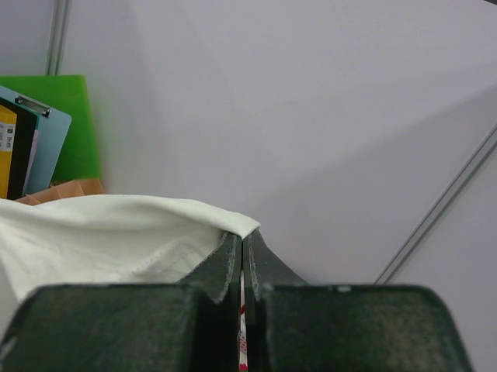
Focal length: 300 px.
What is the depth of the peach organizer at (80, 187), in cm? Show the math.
Real size ≈ 25.8 cm
Edge pixels: (17, 199), (101, 185)
Size in the image = √((101 − 17)² + (199 − 185)²) = 85 px
Distance from the camera = focal length × real size / size in the image = 300 × 25.8 / 85 = 91.1 cm
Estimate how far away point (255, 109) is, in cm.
82.6
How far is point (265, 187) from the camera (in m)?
0.878
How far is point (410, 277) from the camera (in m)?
0.788
